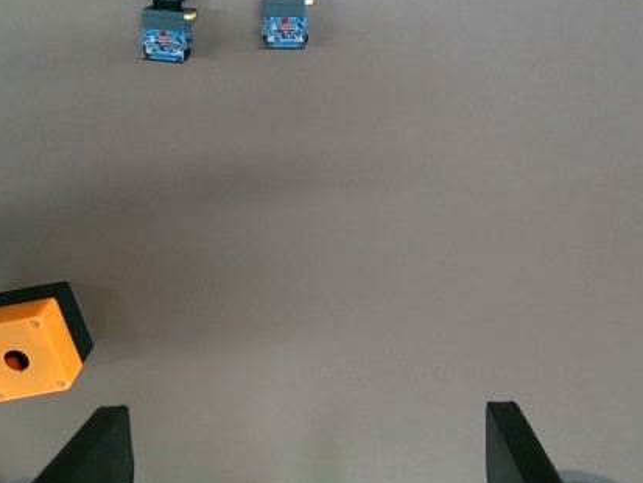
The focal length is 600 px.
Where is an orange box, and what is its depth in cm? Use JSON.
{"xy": [28, 343], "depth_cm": 52.0}
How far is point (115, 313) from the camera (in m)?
0.585
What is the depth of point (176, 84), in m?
0.511
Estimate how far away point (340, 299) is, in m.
0.591
